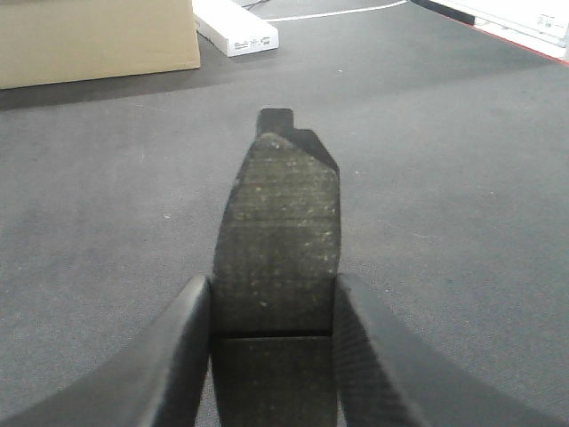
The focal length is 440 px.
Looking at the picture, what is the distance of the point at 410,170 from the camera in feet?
2.095

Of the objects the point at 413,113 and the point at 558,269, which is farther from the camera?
the point at 413,113

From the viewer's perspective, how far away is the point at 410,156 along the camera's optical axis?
66.9 cm

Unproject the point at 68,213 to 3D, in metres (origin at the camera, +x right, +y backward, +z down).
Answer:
(-0.271, -0.583, 0.026)

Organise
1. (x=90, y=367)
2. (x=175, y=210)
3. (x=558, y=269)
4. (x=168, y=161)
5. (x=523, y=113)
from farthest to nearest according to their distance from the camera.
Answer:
(x=523, y=113)
(x=168, y=161)
(x=175, y=210)
(x=558, y=269)
(x=90, y=367)

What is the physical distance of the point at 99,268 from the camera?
49.8 centimetres

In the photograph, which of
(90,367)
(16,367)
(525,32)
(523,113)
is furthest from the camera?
(525,32)

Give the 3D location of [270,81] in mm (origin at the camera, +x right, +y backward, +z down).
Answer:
(-7, -940, -242)

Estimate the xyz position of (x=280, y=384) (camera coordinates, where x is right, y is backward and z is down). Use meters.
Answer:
(0.002, -0.121, 0.052)

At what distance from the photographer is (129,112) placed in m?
0.836

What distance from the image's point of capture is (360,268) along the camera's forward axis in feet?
1.578

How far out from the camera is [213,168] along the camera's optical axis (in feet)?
2.167

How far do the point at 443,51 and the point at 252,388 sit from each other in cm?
108.9

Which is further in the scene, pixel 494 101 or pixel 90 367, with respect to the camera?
pixel 494 101

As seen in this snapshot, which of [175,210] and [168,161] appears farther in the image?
[168,161]

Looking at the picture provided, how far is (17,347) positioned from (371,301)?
0.428 metres

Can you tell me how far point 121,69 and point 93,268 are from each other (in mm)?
612

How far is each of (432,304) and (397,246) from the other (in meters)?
0.085

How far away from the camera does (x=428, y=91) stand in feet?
2.839

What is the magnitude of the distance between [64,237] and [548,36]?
43.22 inches

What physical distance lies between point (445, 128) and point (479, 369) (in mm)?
454

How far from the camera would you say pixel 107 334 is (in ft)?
1.394

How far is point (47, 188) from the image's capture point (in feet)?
2.085
